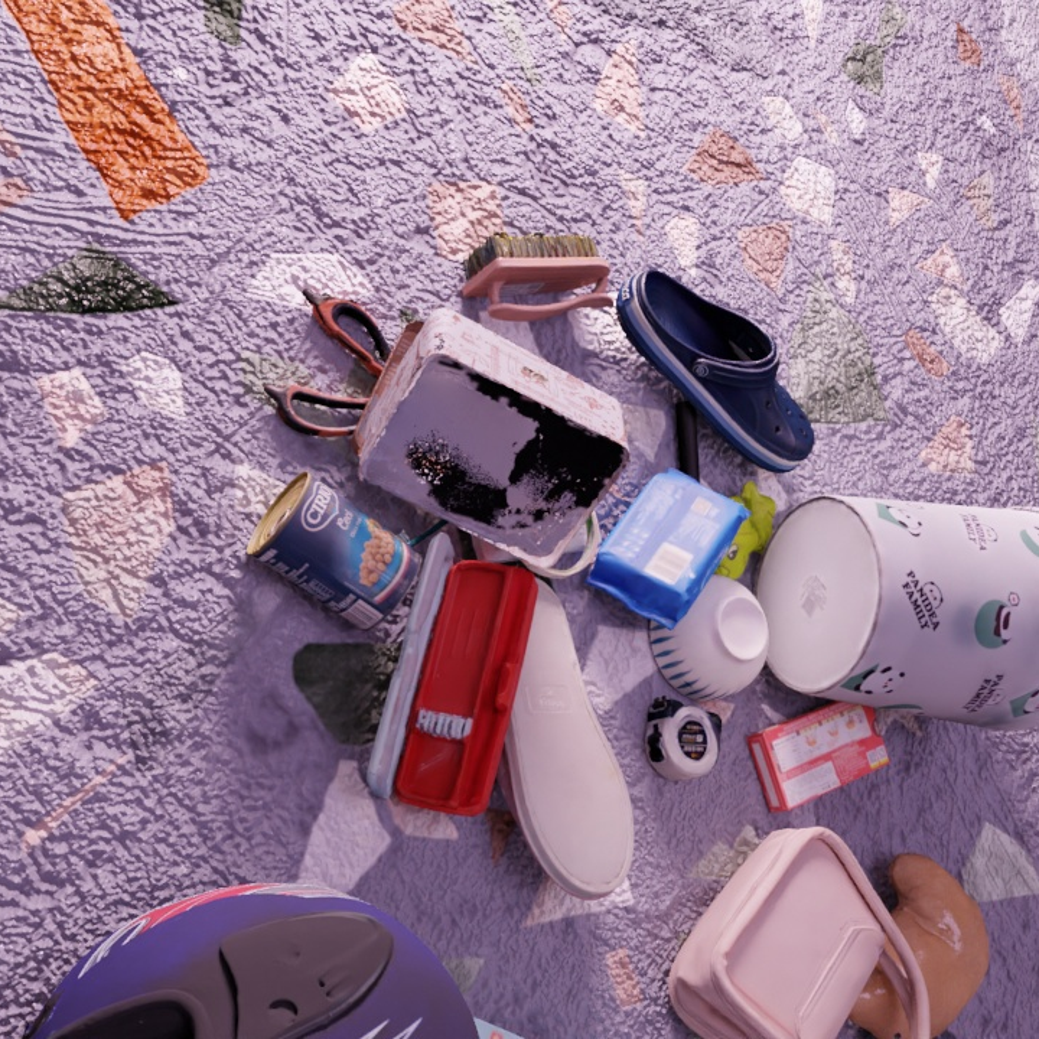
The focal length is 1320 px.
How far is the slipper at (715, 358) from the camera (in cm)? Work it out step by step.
Opposite edges: (631, 277), (807, 457)
Actual span parallel to the image plane ≈ 24.0 cm
Span in pixels = √((807 − 631)² + (457 − 277)²) = 252 px
Depth = focal length × actual span ÷ span in pixels = 1320 × 24.0 ÷ 252 = 125.7 cm
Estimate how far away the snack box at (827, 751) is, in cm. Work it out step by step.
Opposite edges: (758, 778), (879, 732)
Actual span parallel to the image plane ≈ 12.4 cm
Span in pixels = √((879 − 758)² + (778 − 732)²) = 129 px
Depth = focal length × actual span ÷ span in pixels = 1320 × 12.4 ÷ 129 = 126.9 cm
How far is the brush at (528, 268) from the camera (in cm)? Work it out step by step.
Opposite edges: (462, 294), (611, 296)
Actual span parallel to the image plane ≈ 13.4 cm
Span in pixels = √((611 − 462)² + (296 − 294)²) = 149 px
Depth = focal length × actual span ÷ span in pixels = 1320 × 13.4 ÷ 149 = 118.7 cm
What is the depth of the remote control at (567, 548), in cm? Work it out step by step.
Opposite edges: (475, 553), (586, 540)
Actual span parallel to the image plane ≈ 9.6 cm
Span in pixels = √((586 − 475)² + (553 − 540)²) = 112 px
Depth = focal length × actual span ÷ span in pixels = 1320 × 9.6 ÷ 112 = 113.1 cm
